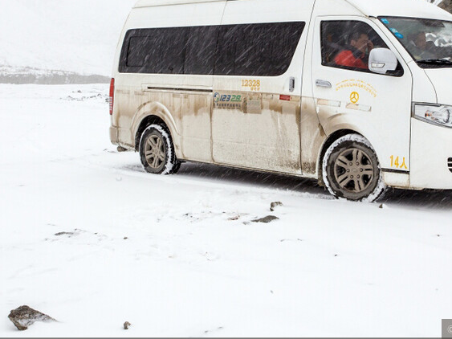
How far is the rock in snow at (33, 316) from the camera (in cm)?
354.1
